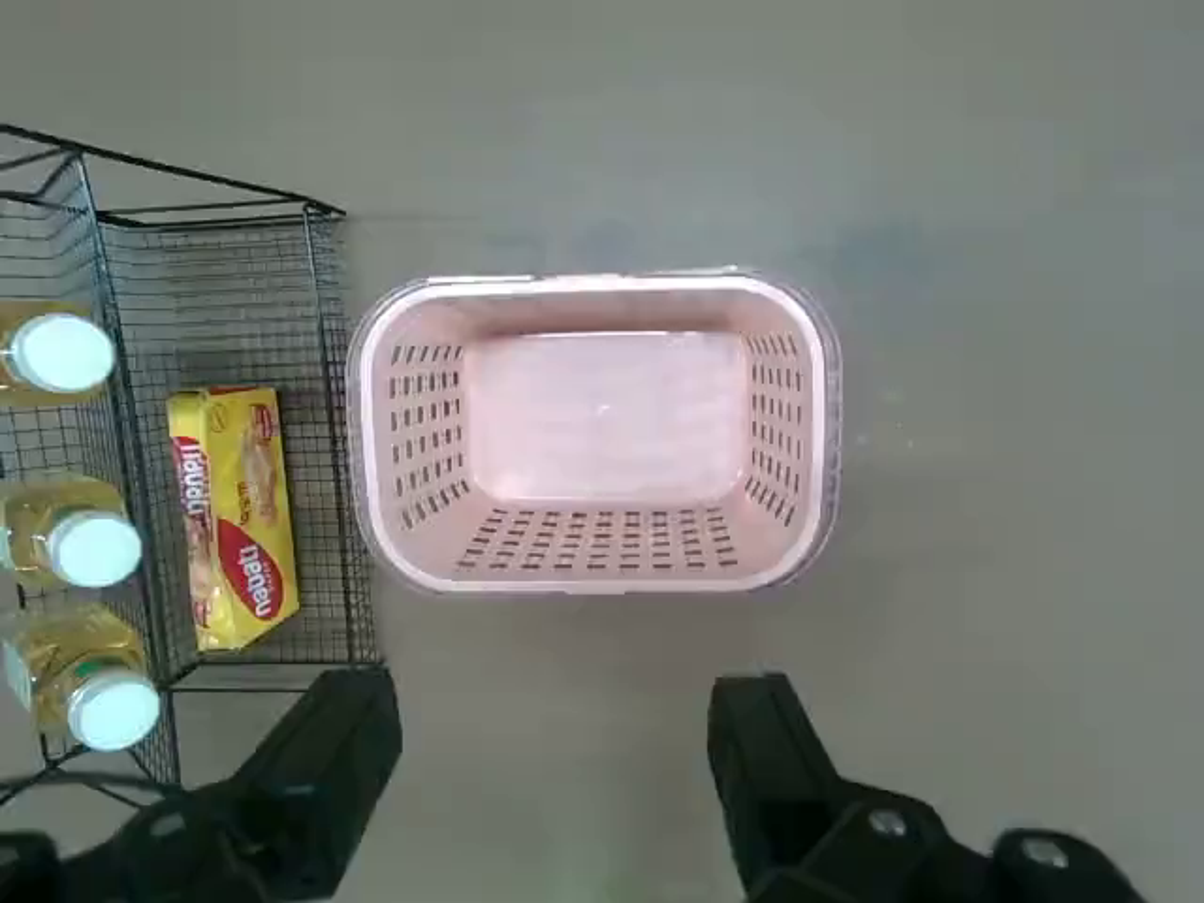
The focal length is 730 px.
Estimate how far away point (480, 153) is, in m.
0.587
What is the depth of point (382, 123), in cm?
58.7
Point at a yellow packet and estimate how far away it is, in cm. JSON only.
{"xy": [230, 527], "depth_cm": 56.4}
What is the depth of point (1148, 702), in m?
0.625
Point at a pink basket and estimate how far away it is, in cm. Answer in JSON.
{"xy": [591, 565], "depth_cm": 49.4}
